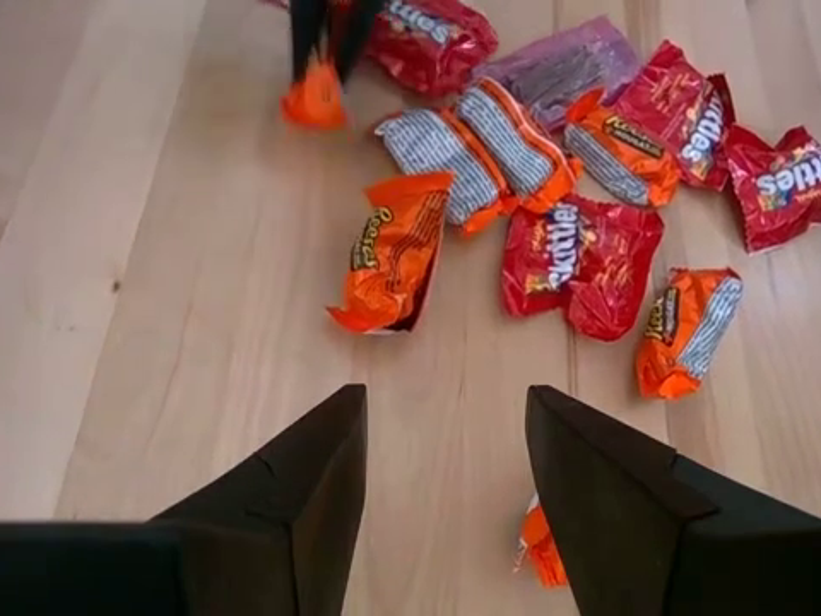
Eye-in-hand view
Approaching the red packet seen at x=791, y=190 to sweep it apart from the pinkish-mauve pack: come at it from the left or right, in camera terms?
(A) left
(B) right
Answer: A
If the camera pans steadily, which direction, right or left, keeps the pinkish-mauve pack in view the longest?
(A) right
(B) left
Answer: A
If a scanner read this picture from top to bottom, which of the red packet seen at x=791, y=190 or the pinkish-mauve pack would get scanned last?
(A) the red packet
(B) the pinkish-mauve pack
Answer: A
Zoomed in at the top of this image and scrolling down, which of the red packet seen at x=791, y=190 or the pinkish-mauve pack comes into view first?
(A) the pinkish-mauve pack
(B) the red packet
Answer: A
